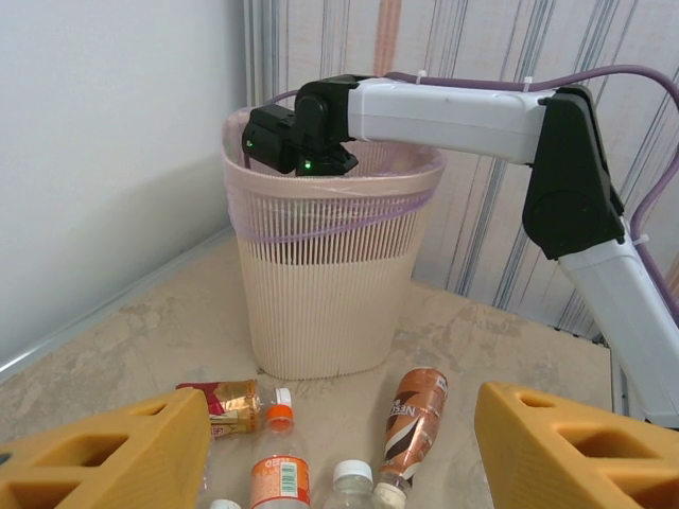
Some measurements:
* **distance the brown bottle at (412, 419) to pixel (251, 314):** 226 mm
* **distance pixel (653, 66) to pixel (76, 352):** 865 mm
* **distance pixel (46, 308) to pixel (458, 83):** 676 mm
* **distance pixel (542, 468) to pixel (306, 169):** 426 mm
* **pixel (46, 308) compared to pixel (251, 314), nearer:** pixel (251, 314)
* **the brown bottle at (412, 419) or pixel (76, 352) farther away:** pixel (76, 352)
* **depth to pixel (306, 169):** 466 mm
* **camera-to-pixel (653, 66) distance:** 535 mm
